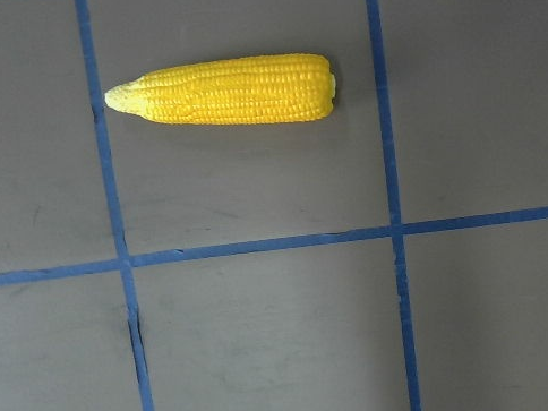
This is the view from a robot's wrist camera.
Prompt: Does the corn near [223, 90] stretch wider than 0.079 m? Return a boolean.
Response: False

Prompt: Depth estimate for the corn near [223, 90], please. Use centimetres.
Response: 39.8 cm

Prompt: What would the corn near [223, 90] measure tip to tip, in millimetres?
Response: 185 mm

